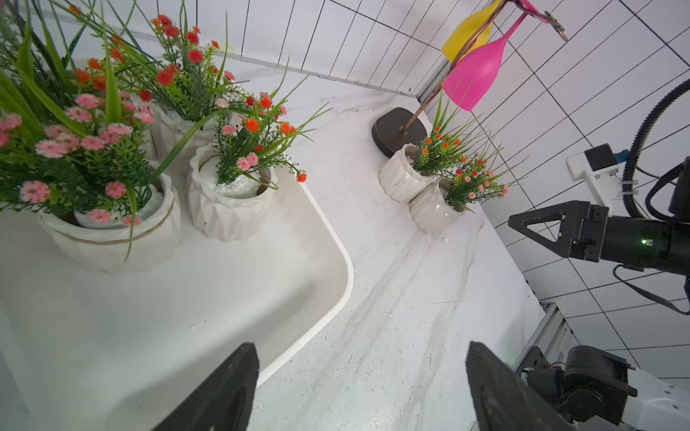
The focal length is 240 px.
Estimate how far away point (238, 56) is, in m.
0.472
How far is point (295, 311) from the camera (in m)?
0.309
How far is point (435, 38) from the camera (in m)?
0.680
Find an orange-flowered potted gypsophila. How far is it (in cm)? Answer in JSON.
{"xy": [183, 83], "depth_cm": 20.9}
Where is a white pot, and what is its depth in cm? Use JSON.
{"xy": [403, 181], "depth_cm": 47.0}
